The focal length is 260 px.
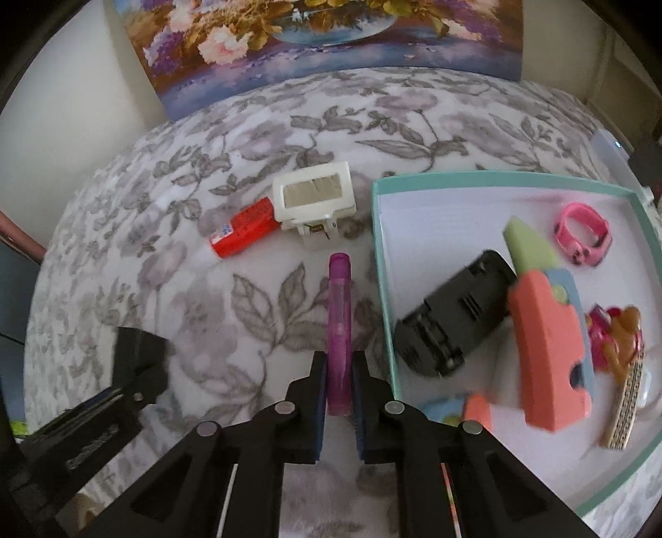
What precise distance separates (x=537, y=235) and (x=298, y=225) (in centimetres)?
13.5

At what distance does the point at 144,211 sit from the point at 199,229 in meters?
0.120

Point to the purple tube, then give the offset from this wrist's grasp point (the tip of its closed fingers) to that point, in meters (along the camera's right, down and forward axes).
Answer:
[339,327], offset (0.001, -0.020, -0.010)

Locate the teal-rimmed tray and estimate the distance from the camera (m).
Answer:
[379, 229], 0.128 m

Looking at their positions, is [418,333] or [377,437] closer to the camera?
[377,437]

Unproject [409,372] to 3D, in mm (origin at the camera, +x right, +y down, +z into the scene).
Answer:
(38, 42, 124)

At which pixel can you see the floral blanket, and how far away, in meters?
[256, 318], 0.154 meters

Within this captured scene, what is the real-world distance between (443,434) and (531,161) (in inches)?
9.42

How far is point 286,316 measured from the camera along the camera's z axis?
0.496 feet

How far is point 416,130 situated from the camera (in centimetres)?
18.8

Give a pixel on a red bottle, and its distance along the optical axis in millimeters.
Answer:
(244, 228), 159 millimeters

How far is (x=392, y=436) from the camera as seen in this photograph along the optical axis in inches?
2.63

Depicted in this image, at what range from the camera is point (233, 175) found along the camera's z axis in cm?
20.5

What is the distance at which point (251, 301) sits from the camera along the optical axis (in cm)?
15.9

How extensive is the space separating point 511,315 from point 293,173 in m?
0.149

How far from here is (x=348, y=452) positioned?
0.119 metres

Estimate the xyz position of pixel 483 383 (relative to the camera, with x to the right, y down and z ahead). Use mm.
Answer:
(80, 50, 115)

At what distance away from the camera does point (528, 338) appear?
0.265 ft

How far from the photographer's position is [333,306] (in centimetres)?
12.5

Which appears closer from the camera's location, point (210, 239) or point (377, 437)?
point (377, 437)

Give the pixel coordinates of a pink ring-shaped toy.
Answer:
(581, 231)

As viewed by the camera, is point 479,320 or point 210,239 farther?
point 210,239

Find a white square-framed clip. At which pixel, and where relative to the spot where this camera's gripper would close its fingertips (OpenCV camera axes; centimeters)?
(314,202), offset (-1.4, -9.1, 2.0)
